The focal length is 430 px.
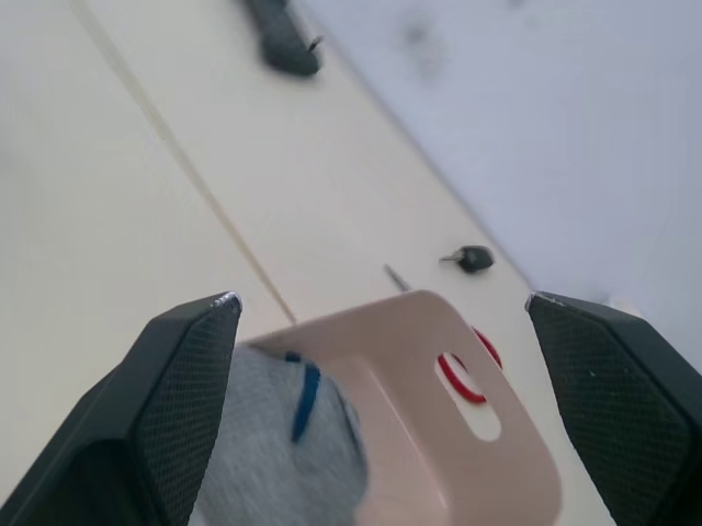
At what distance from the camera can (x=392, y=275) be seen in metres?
0.451

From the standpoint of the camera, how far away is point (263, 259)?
14.23 inches

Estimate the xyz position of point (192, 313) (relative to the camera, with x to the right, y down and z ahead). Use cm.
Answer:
(-3.0, 1.0, 8.0)

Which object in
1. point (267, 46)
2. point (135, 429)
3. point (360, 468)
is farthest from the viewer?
point (267, 46)

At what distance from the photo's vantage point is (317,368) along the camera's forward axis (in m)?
0.241

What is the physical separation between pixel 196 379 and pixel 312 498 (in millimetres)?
156

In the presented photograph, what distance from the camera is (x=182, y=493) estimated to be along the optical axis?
0.222ft

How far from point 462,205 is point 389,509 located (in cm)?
47.9

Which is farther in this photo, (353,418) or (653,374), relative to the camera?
(353,418)

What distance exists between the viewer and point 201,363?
0.078m

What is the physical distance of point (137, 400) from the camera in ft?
0.193

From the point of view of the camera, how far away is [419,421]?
0.329m

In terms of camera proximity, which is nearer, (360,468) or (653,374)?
(653,374)

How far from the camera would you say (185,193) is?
0.355 m

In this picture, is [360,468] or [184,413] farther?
[360,468]

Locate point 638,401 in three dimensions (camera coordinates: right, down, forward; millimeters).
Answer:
(44, 21, 64)

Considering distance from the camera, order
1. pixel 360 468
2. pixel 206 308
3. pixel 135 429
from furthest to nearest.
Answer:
1. pixel 360 468
2. pixel 206 308
3. pixel 135 429

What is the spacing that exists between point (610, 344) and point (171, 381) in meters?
0.071

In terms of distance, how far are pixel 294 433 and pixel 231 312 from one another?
0.433 feet

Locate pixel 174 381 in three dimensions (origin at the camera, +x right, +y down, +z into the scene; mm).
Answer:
(-27, 19, 66)

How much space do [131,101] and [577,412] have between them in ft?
1.383

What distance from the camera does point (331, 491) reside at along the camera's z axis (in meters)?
0.211

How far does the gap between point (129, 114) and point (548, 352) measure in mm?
394
